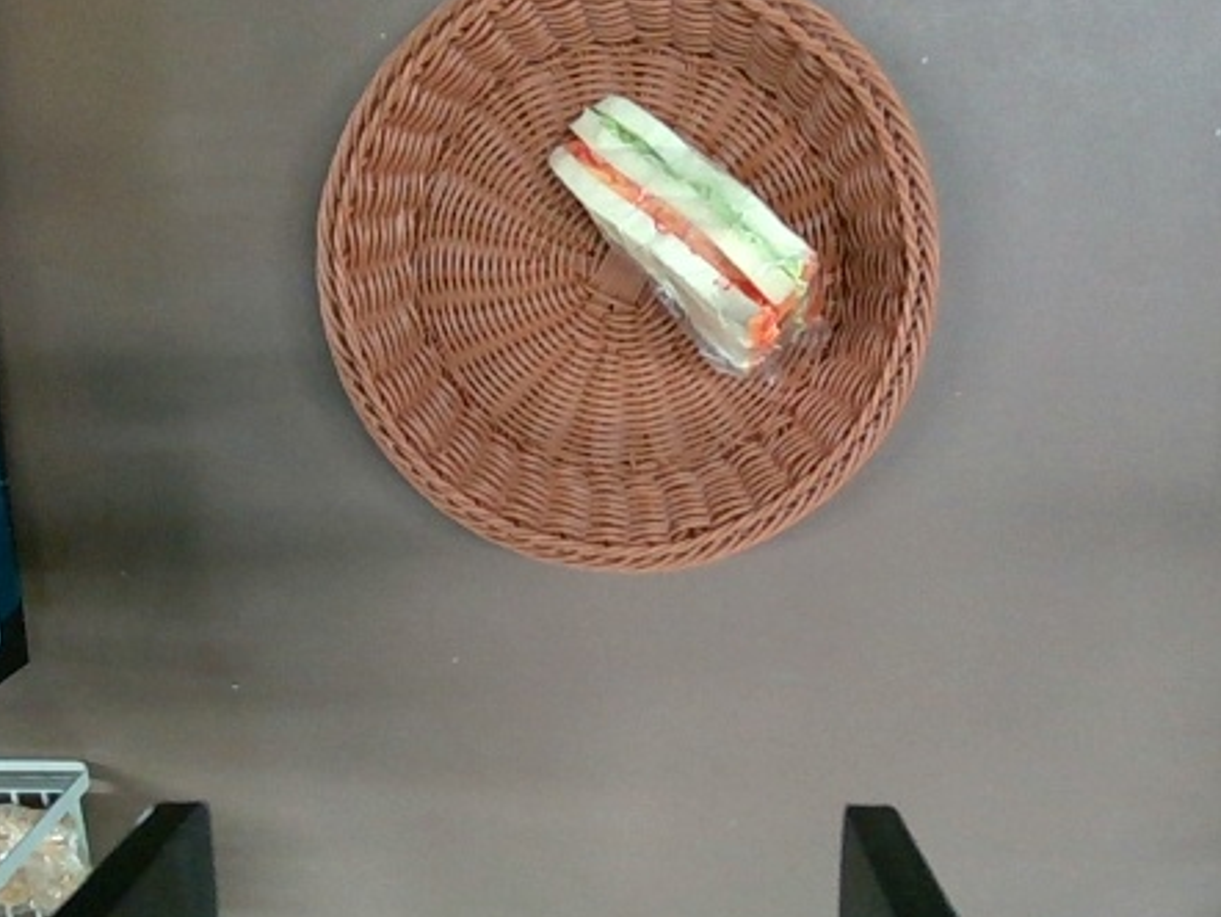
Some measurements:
Compare the sandwich and the orange-brown wicker basket at (517, 368). Which is longer in real life?
Answer: The orange-brown wicker basket.
Seen from the wrist camera, is moving the orange-brown wicker basket at (517, 368) toward the sandwich a move to the right or to the left?
Answer: Right.
